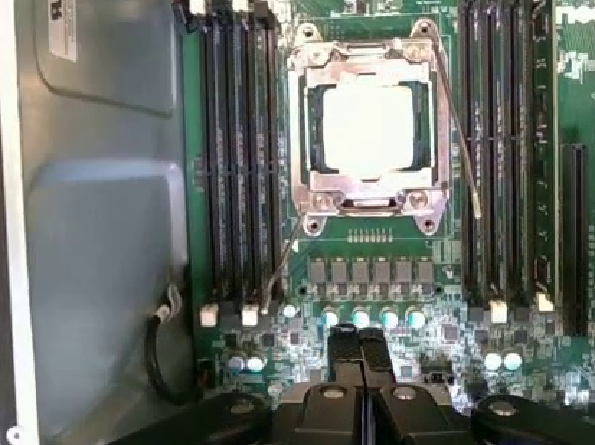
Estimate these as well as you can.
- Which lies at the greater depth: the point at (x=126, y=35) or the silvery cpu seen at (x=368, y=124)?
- the silvery cpu seen at (x=368, y=124)
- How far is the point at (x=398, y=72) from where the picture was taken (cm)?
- about 26.4 centimeters
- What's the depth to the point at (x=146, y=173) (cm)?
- about 24.4 centimeters
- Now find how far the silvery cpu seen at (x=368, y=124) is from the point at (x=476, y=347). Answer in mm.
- about 122 millimeters
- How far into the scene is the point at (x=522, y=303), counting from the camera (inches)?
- about 10.2 inches
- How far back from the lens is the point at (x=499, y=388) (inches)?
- about 11.0 inches
